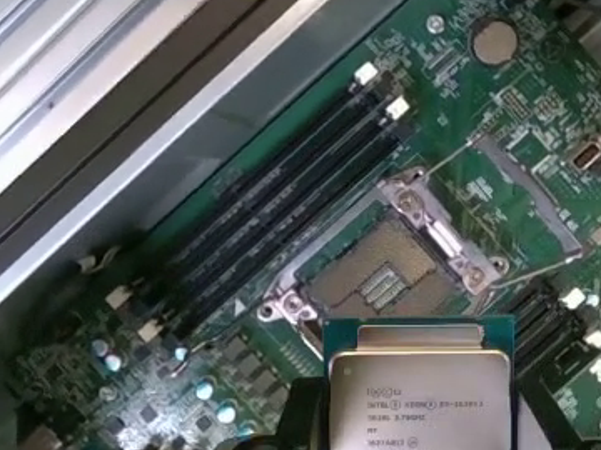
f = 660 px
From the surface at x=60, y=144 to the cpu located at x=419, y=429 it is 10 centimetres.
By my estimate, the cpu located at x=419, y=429 is 14 centimetres from the camera.
In this photo, of the surface at x=60, y=144 and the socket located at x=396, y=272, the more distant one is the socket located at x=396, y=272.
The distance between the camera and the surface at x=593, y=220 comes out to 30 centimetres.
The depth of the surface at x=416, y=259 is 30 centimetres.
The depth of the surface at x=179, y=364 is 32 centimetres.
The distance between the camera and the surface at x=344, y=230 comes out to 31 centimetres.
Measured from the camera, the surface at x=157, y=250 is 32 centimetres away.
